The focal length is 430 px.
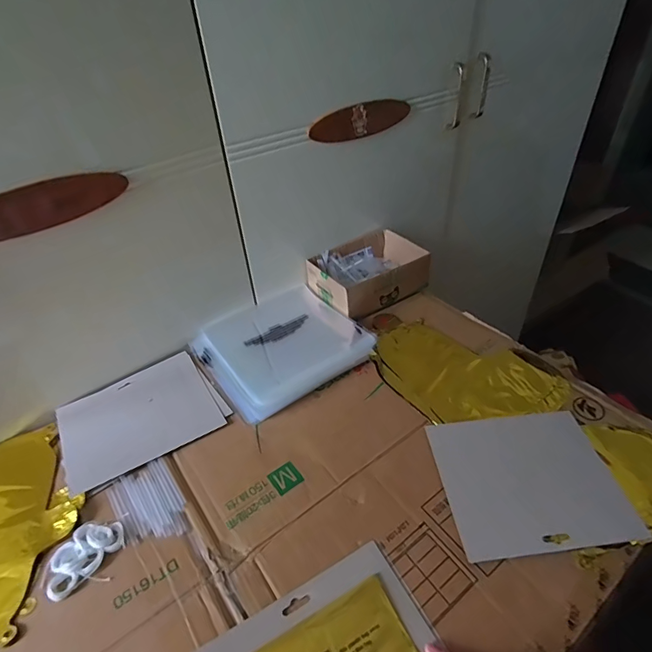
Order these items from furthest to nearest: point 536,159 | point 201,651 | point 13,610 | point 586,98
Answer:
point 536,159, point 586,98, point 13,610, point 201,651

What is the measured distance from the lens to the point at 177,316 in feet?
2.41

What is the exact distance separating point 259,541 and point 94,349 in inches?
16.34

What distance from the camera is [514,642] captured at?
37.9 centimetres

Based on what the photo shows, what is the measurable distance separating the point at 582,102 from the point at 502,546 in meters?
1.08

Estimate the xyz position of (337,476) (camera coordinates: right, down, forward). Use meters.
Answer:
(0.013, 0.179, 0.505)

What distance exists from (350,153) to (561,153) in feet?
2.63

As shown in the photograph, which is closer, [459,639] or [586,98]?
[459,639]

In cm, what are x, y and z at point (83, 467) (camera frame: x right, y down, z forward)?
(-30.2, 17.6, 53.5)

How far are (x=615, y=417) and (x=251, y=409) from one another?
0.48 metres

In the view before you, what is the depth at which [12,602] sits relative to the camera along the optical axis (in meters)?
0.42

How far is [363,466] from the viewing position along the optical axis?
0.51 metres

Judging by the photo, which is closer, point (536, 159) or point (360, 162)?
point (360, 162)

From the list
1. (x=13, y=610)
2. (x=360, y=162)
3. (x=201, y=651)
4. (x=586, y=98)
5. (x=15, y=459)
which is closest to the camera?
(x=201, y=651)

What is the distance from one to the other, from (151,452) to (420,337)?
0.42 metres

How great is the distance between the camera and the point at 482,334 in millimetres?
692

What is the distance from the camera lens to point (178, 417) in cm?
58.6

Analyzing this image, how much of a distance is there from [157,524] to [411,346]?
16.52 inches

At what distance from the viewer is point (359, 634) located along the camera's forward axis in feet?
1.26

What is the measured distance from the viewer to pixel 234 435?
56.1 cm

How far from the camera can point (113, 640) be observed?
39.5 cm

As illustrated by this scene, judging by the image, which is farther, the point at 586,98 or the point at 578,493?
the point at 586,98

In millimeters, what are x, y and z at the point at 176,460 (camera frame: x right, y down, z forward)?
(-186, 168, 535)
